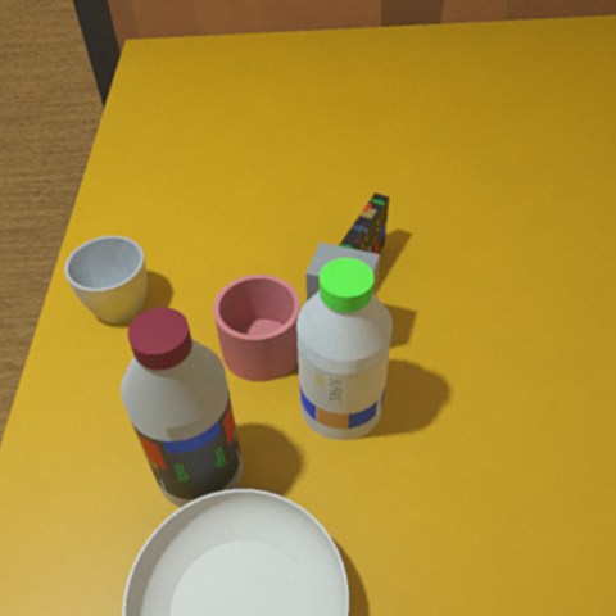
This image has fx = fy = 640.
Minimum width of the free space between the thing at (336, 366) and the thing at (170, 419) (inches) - 2.0 inches
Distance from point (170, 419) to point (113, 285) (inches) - 9.1 inches
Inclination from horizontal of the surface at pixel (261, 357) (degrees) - 89°
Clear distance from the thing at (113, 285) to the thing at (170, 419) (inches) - 4.3 inches
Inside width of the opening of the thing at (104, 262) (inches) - 2.1 inches
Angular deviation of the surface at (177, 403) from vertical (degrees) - 28°
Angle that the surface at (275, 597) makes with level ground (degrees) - 0°
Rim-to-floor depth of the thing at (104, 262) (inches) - 1.7 inches
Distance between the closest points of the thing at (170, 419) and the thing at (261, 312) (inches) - 1.8 inches
